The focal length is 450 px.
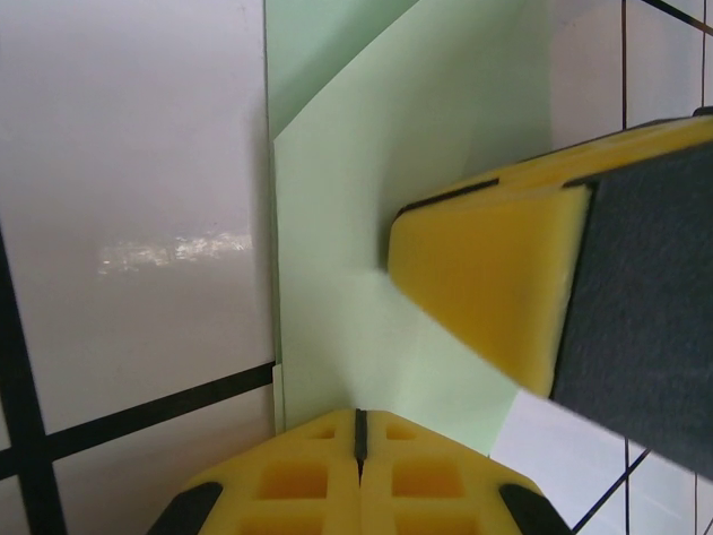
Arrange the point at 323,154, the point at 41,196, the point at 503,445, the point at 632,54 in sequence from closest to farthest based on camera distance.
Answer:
the point at 41,196, the point at 323,154, the point at 503,445, the point at 632,54

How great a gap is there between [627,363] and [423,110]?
6.8 cm

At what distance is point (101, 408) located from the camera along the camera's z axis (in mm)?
66

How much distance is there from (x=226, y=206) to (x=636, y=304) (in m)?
0.07

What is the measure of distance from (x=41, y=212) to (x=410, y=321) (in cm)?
7.5

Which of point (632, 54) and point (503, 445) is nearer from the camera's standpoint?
point (503, 445)

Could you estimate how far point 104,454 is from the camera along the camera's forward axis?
0.219 ft

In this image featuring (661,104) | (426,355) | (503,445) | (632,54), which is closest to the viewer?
(426,355)

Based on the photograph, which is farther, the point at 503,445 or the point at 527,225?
the point at 503,445

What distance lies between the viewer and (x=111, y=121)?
0.07m

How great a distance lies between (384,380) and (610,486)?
0.15m

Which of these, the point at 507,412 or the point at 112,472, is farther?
the point at 507,412

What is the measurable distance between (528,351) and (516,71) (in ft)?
0.30

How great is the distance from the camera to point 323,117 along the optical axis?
3.44 inches

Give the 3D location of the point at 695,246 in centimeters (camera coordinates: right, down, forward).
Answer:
(4.7, -0.3, 6.1)

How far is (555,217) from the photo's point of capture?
0.213ft

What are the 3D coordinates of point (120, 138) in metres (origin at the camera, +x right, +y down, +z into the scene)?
(-0.035, -0.019, 0.066)

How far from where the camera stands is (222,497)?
61mm

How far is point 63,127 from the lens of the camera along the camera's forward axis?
0.202ft

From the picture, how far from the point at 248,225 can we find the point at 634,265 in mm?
62

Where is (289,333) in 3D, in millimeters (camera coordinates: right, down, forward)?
(-13, 13, 85)

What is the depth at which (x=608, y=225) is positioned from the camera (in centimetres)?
6.3

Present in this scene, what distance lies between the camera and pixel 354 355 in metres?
0.10
